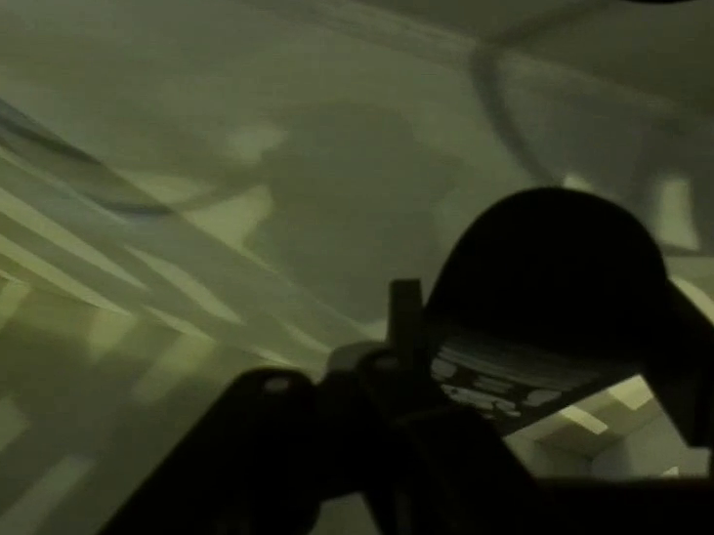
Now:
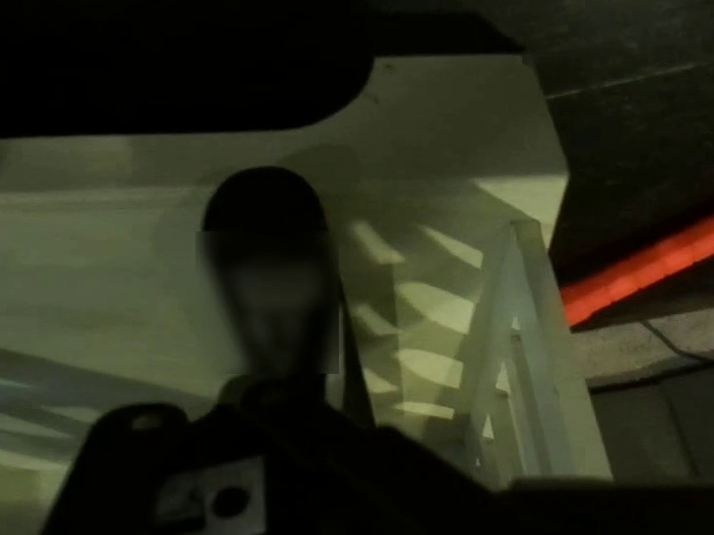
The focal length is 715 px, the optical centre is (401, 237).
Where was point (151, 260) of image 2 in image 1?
[348, 123]
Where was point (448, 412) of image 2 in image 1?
[600, 427]
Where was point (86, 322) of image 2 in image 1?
[221, 171]
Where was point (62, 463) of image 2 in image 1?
[124, 309]
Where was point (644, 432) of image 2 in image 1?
hidden
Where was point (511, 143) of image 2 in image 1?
out of view
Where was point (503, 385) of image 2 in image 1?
out of view
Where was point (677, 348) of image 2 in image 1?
out of view
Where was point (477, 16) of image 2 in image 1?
out of view
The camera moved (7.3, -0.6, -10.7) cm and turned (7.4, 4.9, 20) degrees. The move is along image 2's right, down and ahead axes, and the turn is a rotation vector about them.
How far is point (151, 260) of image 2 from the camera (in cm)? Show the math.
Same point in image 1: (348, 123)
Lens distortion: small
With the camera's turn undone = (348, 123) rotated by (-7.4, -4.9, -20) degrees = (268, 249)
Shift in x = 268 - 151 = 117 px
Pixels from centre = 268 - 401 = -133 px
Depth = (focal length * move right - pixels from centre * move ahead) / shift = (715 * 7.3 - (-133) * (-10.7)) / 117 = (5219.5 - 1423.1) / 117 = 3796.4 / 117 = 32.4 cm
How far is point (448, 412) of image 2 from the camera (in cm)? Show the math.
Same point in image 1: (600, 427)
Lens distortion: small
With the camera's turn undone = (600, 427) rotated by (-7.4, -4.9, -20) degrees = (612, 451)
Shift in x = 612 - 448 = 164 px
Pixels from centre = 612 - 401 = 211 px
Depth = (focal length * move right - pixels from centre * move ahead) / shift = (715 * 7.3 - 211 * (-10.7)) / 164 = (5219.5 - (-2257.7)) / 164 = 7477.2 / 164 = 45.6 cm
